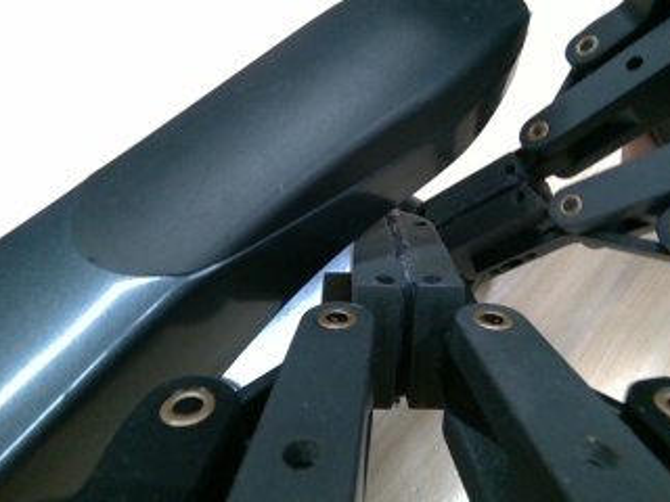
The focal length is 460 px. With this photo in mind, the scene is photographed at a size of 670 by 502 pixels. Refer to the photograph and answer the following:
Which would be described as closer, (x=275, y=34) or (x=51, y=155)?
(x=51, y=155)

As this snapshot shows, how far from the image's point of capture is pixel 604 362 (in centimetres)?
13.9

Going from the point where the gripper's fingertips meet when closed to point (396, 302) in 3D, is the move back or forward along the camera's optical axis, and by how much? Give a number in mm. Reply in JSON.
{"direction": "back", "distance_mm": 31}

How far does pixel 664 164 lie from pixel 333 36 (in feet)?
0.230

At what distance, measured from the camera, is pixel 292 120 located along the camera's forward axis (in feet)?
0.234

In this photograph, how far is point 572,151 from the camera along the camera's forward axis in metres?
0.116

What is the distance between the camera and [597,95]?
10.6 cm

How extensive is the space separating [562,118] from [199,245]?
0.096m

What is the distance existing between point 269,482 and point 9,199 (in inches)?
8.07

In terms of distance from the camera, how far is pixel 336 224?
0.245 ft

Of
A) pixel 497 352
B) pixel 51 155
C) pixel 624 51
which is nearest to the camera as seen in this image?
pixel 497 352

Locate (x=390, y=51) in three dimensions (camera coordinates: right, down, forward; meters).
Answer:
(0.010, -0.035, 0.078)

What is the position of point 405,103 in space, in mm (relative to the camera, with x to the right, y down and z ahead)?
(11, -24, 72)

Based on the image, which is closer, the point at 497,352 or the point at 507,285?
the point at 497,352

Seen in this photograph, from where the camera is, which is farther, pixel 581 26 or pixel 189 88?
pixel 581 26

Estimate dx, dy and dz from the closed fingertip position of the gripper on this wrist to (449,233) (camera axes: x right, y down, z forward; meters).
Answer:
(0.016, -0.007, 0.012)

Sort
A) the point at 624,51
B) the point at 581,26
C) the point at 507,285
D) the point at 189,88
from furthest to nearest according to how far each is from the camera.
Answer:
1. the point at 581,26
2. the point at 189,88
3. the point at 507,285
4. the point at 624,51

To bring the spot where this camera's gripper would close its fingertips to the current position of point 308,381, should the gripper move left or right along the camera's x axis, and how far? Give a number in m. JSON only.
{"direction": "left", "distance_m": 0.019}

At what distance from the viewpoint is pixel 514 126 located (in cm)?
21.0

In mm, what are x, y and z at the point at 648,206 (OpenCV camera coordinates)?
(65, -9, 91)

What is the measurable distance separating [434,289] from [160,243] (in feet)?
0.145

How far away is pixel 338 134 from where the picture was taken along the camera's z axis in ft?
0.228

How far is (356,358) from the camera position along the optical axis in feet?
0.206

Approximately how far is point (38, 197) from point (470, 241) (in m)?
0.179

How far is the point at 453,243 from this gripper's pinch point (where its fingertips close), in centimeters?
2.0

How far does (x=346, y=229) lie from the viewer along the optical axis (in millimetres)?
77

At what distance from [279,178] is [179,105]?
0.190 m
